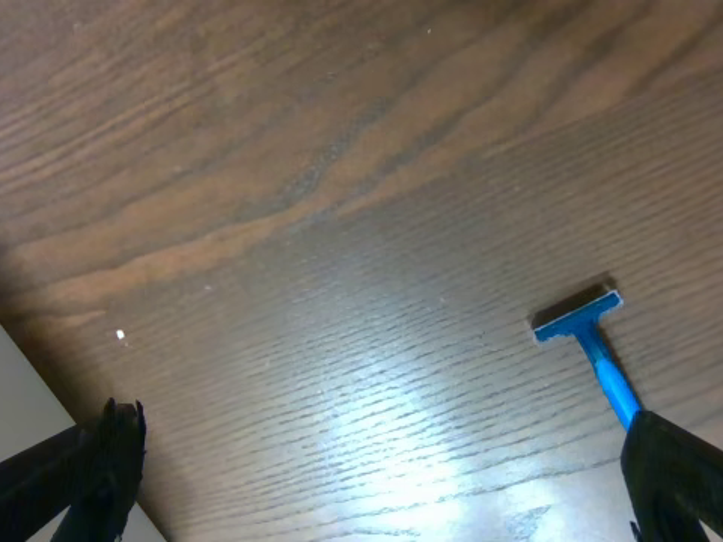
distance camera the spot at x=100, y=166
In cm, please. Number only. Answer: 25.5
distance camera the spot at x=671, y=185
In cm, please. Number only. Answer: 20.9
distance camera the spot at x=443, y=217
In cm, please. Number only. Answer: 22.9
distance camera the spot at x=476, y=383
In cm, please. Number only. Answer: 24.5
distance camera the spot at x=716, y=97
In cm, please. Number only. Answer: 19.8
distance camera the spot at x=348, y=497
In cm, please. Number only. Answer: 27.2
